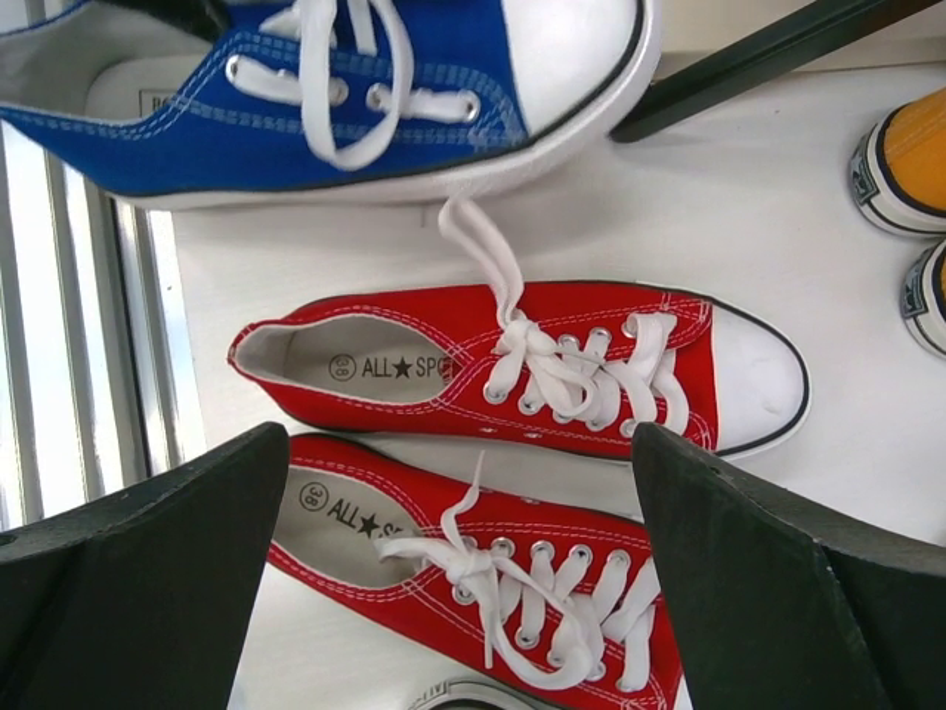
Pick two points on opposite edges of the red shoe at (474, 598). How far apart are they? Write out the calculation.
Physical size ≈ 6.7 cm
Edges: (455, 658), (509, 496)
Apparent size = √((509 − 455)² + (658 − 496)²) = 171 px
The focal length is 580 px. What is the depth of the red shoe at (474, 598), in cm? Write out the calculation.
Depth = focal length × physical size ÷ apparent size = 580 × 6.7 ÷ 171 = 22.7 cm
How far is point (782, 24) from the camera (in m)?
0.242
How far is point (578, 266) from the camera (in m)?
0.304
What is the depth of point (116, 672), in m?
0.077
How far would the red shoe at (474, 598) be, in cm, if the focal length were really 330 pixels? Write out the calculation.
Depth = focal length × physical size ÷ apparent size = 330 × 6.7 ÷ 171 = 12.9 cm
